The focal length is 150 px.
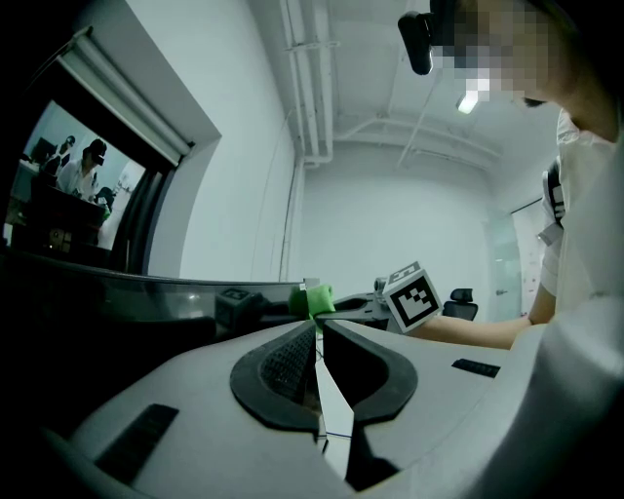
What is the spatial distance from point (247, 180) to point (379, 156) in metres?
2.299

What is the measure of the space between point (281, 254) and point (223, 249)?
0.880m

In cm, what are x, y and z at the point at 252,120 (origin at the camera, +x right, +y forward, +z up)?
(-38.5, 68.6, 77.5)

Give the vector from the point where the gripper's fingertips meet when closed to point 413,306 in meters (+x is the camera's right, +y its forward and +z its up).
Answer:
(0.116, 0.050, -0.020)

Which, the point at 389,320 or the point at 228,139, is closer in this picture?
the point at 389,320

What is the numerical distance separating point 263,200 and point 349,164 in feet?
5.631

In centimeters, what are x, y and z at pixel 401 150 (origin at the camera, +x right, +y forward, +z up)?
(152.3, 213.9, 174.8)

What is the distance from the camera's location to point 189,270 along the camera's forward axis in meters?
0.417

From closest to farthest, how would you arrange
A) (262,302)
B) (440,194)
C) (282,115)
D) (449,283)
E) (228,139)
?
(262,302) → (228,139) → (282,115) → (449,283) → (440,194)

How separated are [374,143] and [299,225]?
6.714 ft

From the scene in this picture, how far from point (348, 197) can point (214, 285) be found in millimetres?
2084

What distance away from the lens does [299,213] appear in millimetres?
1797

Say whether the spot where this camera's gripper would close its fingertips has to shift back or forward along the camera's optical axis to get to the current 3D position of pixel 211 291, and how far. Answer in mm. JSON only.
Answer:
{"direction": "back", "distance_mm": 20}

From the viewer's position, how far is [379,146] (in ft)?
7.128

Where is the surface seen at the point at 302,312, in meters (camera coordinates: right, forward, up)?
(-0.020, 0.216, -0.099)

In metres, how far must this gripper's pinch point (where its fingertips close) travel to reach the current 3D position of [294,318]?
0.099

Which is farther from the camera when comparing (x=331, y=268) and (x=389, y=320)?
(x=331, y=268)

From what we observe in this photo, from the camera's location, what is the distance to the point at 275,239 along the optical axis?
1299 millimetres

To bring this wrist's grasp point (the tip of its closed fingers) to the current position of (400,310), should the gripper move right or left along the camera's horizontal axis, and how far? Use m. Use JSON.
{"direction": "right", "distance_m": 0.099}

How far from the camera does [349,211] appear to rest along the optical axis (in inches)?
75.69

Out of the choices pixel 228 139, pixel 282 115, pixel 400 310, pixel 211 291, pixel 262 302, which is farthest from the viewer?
pixel 282 115

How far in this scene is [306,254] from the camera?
6.011ft

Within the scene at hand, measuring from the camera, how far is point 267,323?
14.1 centimetres

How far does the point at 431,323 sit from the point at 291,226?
1.511m

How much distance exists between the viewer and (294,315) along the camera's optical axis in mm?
193

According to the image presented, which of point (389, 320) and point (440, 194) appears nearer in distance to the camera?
point (389, 320)

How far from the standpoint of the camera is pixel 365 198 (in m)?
1.957
